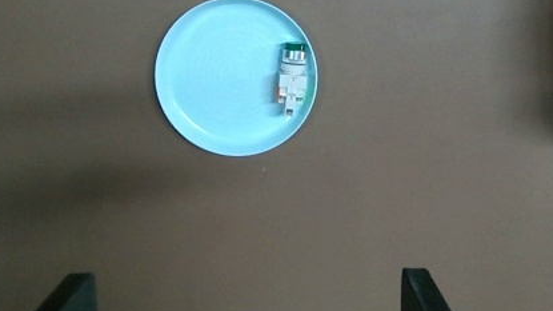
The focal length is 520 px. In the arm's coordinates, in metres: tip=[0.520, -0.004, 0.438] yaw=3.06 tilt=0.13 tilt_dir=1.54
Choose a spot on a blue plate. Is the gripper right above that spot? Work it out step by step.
Blue plate: pixel (213, 82)
Spot straight below the gripper: (271, 57)
Error right in the picture ≈ -0.068 m
Error up in the picture ≈ -0.027 m
Picture right, in the arm's axes = (cos(yaw), sin(yaw)) = (cos(3.06), sin(3.06)) = (-0.997, 0.082)
Picture up, in the arm's axes = (-sin(yaw), cos(yaw)) = (-0.082, -0.997)
Move = error right · picture right + error up · picture up = -0.068 · (-0.997, 0.082) + (-0.027) · (-0.082, -0.997) = (0.070, 0.021) m
New position = tip + move = (0.520, -0.004) + (0.070, 0.021) = (0.590, 0.017) m
Distance to move = √(0.070² + 0.021²) = 0.073 m
Lined up (within 0.02 m)? 0.073 ≥ 0.02, so no
